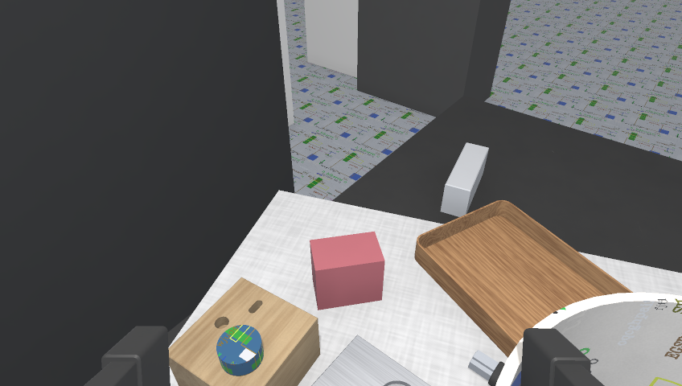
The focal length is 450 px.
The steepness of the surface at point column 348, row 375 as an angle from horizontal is 0°.
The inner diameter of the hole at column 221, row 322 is 0.3 inches.
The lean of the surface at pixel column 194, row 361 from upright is 90°.
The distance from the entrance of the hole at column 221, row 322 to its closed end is 0.3 inches.
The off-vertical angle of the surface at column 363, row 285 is 0°.
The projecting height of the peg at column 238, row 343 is 0.5 inches.
